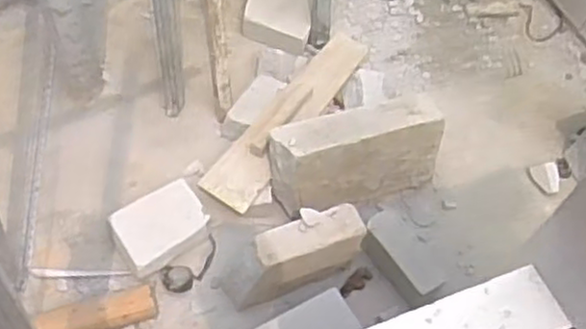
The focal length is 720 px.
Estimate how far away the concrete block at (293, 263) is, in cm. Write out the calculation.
Endpoints: (225, 293), (359, 216)
Physical size ≈ 31.8 cm
Size in pixels = √((359 − 225)² + (293 − 216)²) = 155 px
Distance from the camera = focal length × physical size ÷ size in pixels = 720 × 31.8 ÷ 155 = 147.7 cm
